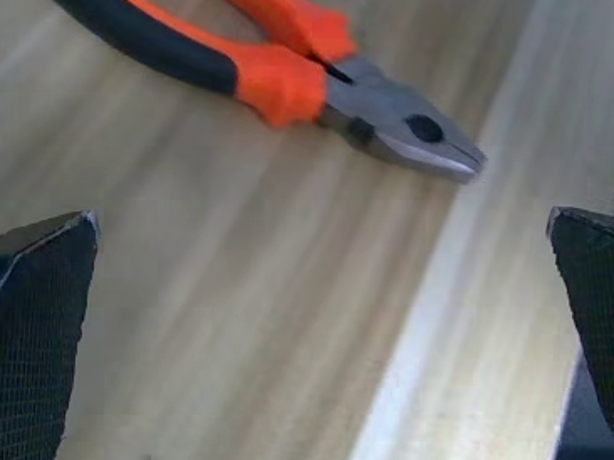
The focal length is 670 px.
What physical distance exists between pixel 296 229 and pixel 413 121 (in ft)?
0.17

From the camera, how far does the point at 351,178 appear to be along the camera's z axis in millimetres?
214

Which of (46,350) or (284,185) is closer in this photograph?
(46,350)

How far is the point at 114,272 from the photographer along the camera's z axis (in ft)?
0.58

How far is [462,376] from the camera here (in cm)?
20.1

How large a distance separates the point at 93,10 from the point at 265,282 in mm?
96

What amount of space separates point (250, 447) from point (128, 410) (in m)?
0.03

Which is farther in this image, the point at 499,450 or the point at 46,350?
the point at 499,450

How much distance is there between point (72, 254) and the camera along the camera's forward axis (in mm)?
92

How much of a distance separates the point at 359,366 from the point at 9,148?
0.383 ft

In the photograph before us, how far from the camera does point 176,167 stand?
19.5cm

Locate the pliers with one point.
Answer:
(234, 41)

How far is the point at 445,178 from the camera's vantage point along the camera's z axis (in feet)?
0.70

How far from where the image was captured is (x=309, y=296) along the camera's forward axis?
0.638 ft

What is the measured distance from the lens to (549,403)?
207 mm

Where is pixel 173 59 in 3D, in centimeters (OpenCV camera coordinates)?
(-4.0, -5.0, 19.1)

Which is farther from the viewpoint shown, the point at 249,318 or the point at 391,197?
the point at 391,197

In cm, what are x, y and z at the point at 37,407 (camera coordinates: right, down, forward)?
(-3.1, 2.1, 7.6)
